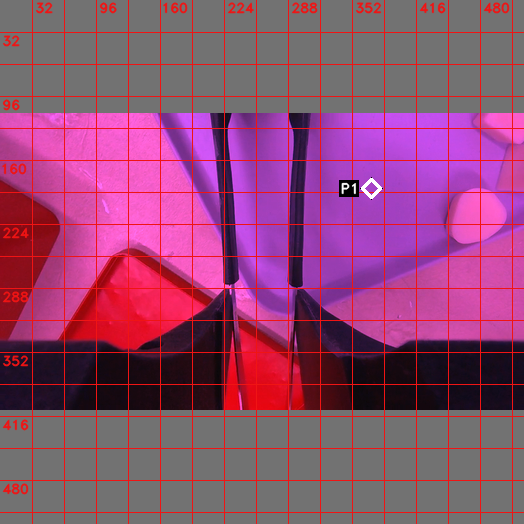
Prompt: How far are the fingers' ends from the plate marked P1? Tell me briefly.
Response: The plate marked P1 is located 99 mm from the end effector's fingertips.

